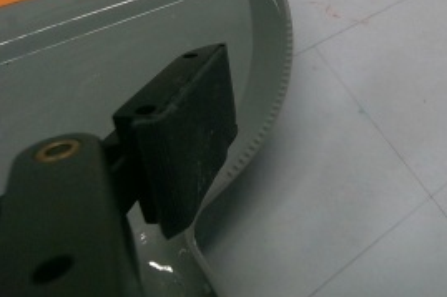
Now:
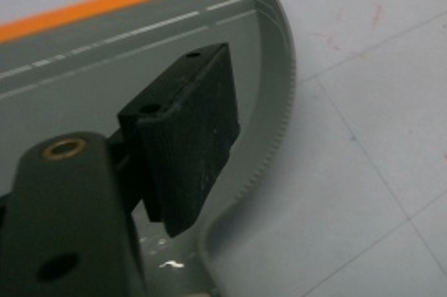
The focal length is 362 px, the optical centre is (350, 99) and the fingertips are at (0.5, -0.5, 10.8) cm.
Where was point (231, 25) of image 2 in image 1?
out of view
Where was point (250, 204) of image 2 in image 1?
[245, 189]
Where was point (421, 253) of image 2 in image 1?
out of view
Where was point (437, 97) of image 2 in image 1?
out of view
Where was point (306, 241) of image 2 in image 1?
[315, 228]
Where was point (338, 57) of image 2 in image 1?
[338, 25]
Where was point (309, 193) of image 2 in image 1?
[315, 173]
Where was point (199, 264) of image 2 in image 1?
[190, 257]
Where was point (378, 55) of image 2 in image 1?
[382, 22]
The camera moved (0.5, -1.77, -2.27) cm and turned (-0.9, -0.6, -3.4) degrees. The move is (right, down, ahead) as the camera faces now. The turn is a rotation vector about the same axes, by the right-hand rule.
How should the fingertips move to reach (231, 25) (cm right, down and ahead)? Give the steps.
Match in image 1: out of view, so can't triangulate
Depth by eye ~ 21.1 cm
Right of the camera = (x - centre x) * depth / focal length = (231 - 350) * 21.1 / 362 = -6.9 cm
Down from the camera = (y - centre y) * depth / focal length = (25 - 99) * 21.1 / 362 = -4.3 cm
From the fingertips = (right, down, depth) - fingertips = (-6.9, -4.3, 21.1) - (0.5, -0.5, 10.8) = (-7.4, -3.8, 10.3) cm
Between the fingers? no
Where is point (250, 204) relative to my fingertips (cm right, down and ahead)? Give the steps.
Match in image 1: (245, 189)
Lens distortion: small
Without the rotation = (245, 189) rotated by (0.9, 0.6, 3.4) degrees = (245, 177)
Parallax in y = 177 - 204 = -27 px
Pixels from centre = 177 - 99 = 78 px
Depth = (focal length * move down - pixels from centre * move ahead) / parallax = (362 * (-1.77) - 78 * (-2.27)) / (-27) = (-640.74 - (-177.06)) / (-27) = -463.68 / (-27) = 17.2 cm
Right of the camera = (x - centre x) * depth / focal length = (250 - 350) * 17.2 / 362 = -4.8 cm
Down from the camera = (y - centre y) * depth / focal length = (204 - 99) * 17.2 / 362 = 5.0 cm
From the fingertips = (right, down, depth) - fingertips = (-4.8, 5.0, 17.2) - (0.5, -0.5, 10.8) = (-5.3, 5.5, 6.4) cm
Between the fingers? no
